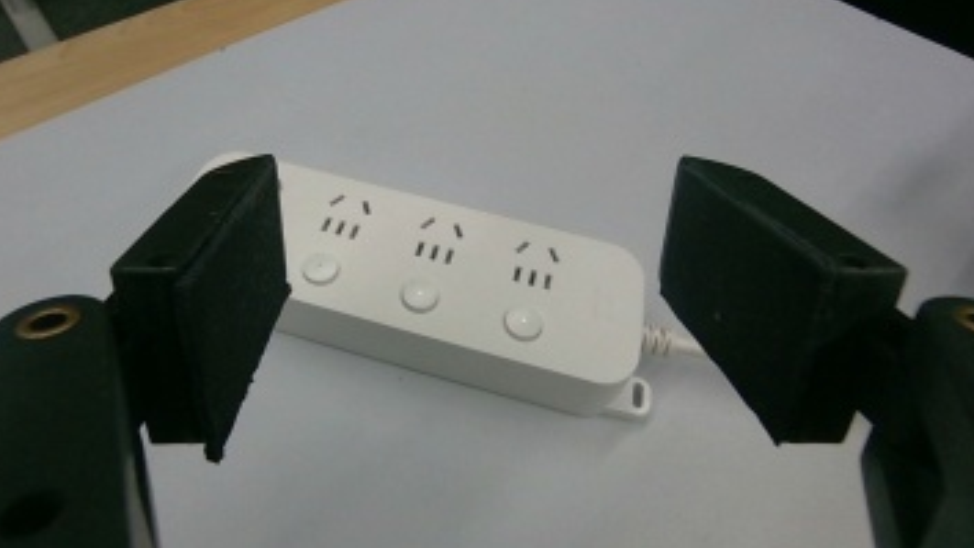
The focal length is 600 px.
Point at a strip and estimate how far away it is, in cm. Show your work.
Location: (455, 287)
Endpoints: (441, 374), (483, 212)
Apparent span = √((483 − 441)² + (374 − 212)²) = 167 px
Real span ≈ 7.2 cm
Depth = focal length × real span / apparent span = 600 × 7.2 / 167 = 25.9 cm
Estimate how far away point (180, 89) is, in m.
0.35
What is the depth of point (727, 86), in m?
0.38
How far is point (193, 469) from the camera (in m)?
0.22
